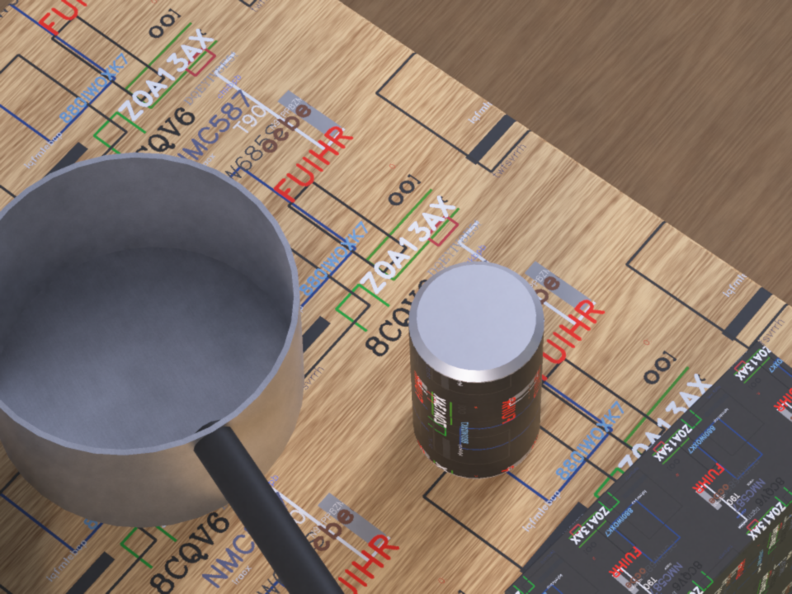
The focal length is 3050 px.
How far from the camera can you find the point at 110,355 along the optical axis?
5.274 ft

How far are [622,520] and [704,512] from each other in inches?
1.42

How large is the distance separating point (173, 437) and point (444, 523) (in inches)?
5.83

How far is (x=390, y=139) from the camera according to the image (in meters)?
1.669

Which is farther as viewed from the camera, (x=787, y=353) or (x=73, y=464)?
(x=787, y=353)

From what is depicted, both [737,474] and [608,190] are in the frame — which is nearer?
[737,474]

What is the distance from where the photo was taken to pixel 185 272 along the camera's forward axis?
1629 millimetres

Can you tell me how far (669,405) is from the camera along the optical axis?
1.591m

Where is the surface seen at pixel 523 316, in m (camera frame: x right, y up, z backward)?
(0.062, -0.009, -1.480)

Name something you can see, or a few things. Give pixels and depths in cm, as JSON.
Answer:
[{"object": "pot", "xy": [153, 350], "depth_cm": 160.8}]

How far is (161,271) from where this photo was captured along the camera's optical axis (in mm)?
1630

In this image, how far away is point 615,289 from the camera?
5.324 ft

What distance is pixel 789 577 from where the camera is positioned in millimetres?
1426

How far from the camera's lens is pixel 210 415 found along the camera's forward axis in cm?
159.0

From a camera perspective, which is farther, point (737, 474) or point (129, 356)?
point (129, 356)

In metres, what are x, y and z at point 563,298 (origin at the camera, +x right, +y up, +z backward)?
(0.089, -0.001, -1.621)

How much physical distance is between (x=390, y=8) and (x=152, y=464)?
4.412 feet

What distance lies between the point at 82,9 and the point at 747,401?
0.537m
